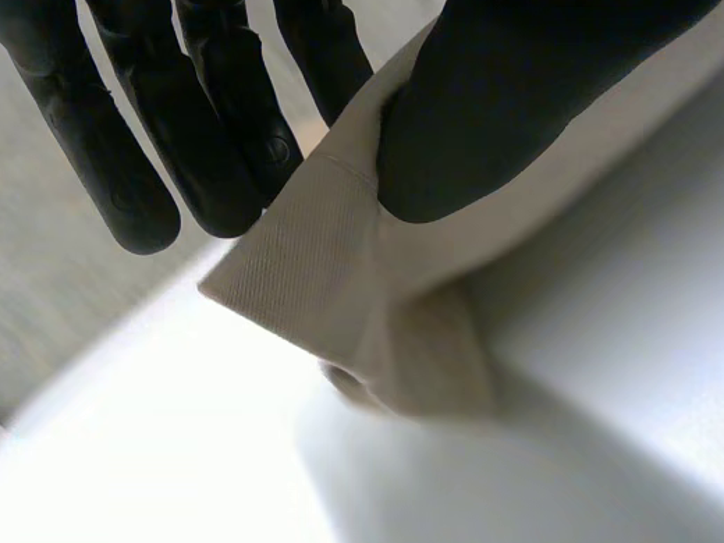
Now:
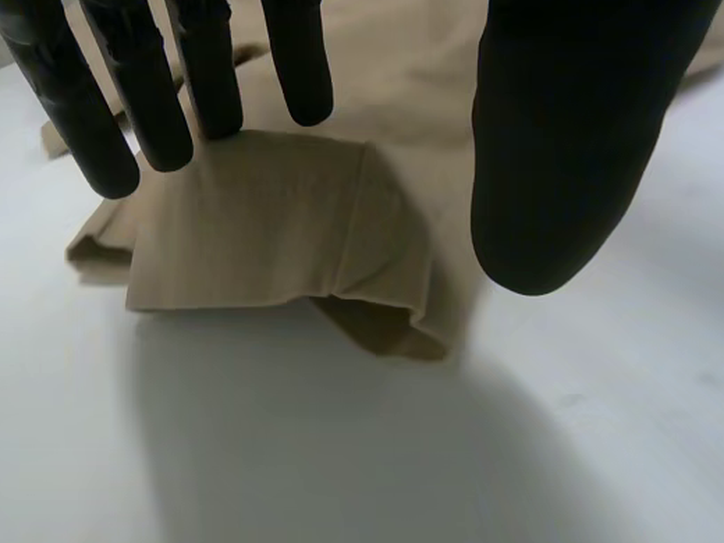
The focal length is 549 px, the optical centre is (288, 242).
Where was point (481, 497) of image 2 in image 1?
out of view
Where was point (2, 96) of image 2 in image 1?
[196, 308]
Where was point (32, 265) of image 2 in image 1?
out of view
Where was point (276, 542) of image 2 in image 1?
out of view
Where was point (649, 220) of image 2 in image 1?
out of view
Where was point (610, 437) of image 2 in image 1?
out of view
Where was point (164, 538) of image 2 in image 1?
out of view
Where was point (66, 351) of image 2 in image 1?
out of view
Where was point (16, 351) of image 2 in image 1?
out of view
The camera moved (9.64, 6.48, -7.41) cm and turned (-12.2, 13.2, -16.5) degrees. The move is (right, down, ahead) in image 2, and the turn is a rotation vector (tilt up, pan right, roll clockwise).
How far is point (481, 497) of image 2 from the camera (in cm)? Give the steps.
Same point in image 1: out of view, so can't triangulate
Depth ~ 12.2 cm
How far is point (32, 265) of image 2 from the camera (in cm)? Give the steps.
Same point in image 1: out of view, so can't triangulate
Depth ~ 25.9 cm
